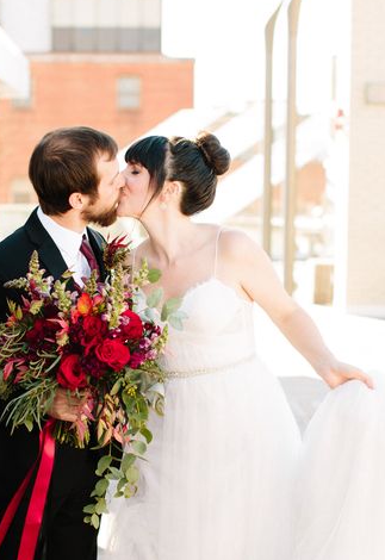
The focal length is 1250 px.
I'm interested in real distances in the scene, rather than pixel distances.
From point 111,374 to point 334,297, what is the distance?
13.5 metres

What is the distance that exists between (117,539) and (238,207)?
68.2 ft

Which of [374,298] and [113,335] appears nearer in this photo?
[113,335]

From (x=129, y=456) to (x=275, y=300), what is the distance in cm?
60

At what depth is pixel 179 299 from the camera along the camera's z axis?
120 inches

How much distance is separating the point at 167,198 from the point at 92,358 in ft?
2.00

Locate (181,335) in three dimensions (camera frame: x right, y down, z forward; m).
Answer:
(-0.03, 0.14, 3.27)

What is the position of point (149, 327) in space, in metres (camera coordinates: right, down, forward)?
(-0.10, 0.11, 2.99)

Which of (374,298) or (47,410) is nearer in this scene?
(47,410)

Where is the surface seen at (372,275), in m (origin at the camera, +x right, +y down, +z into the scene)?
(2.21, -0.05, 15.58)

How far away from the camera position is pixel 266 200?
1859 cm

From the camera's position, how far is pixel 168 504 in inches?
127

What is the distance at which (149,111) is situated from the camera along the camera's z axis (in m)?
49.7

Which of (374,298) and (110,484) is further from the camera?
(374,298)

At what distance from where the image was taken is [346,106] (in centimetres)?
1587

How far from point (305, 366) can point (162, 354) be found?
7.90m

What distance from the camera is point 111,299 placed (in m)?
2.91

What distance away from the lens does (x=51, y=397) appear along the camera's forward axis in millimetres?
2927

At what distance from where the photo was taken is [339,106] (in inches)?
646

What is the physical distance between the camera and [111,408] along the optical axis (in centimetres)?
297

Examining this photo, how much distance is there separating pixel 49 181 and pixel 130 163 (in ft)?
0.95
